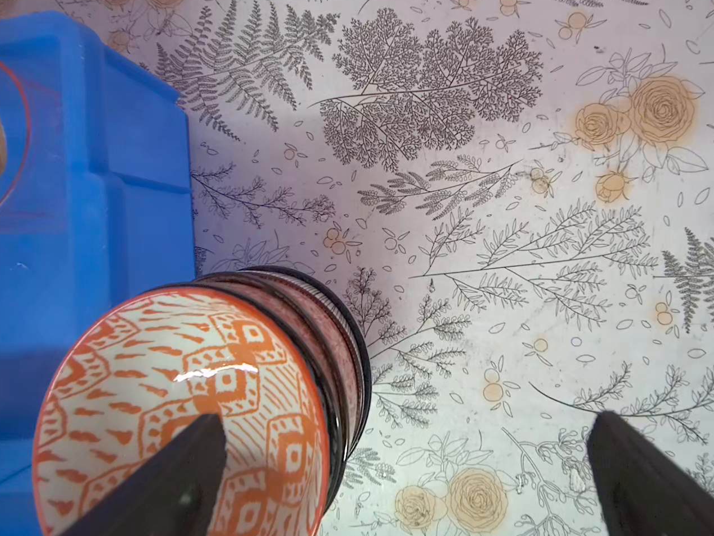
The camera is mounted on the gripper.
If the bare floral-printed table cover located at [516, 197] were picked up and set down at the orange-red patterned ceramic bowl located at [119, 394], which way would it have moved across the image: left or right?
left

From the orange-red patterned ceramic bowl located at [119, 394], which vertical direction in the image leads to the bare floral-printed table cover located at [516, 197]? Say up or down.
up

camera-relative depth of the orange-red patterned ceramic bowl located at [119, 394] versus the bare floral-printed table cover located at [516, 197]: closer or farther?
closer

